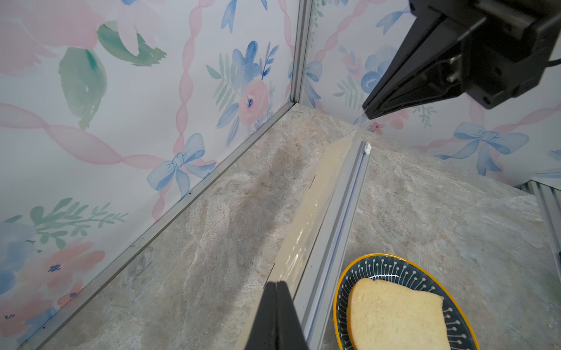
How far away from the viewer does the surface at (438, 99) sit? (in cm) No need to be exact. I'd say 18 centimetres.
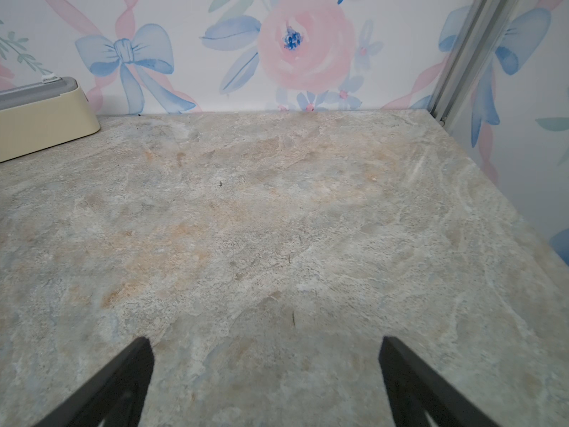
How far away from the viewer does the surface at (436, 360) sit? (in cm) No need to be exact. I'd say 17 centimetres.
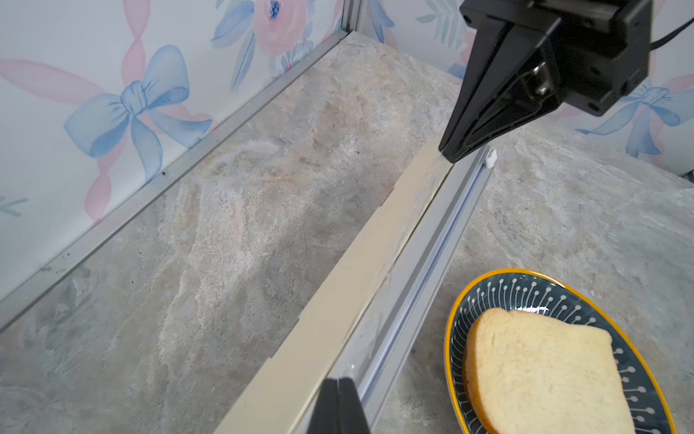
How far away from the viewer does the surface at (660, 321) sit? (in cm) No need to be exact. I'd say 36 centimetres.
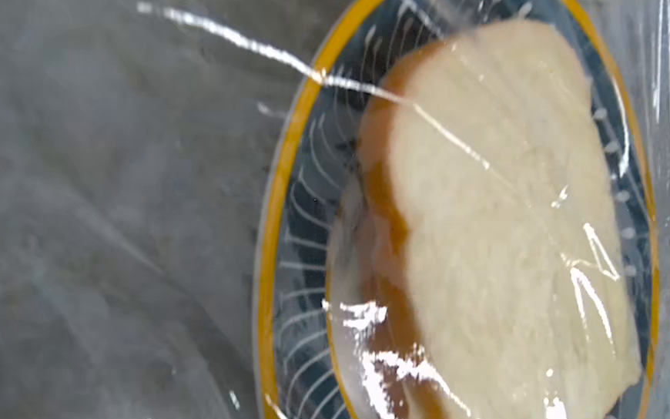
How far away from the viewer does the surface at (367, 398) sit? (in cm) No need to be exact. I'd say 13 centimetres.
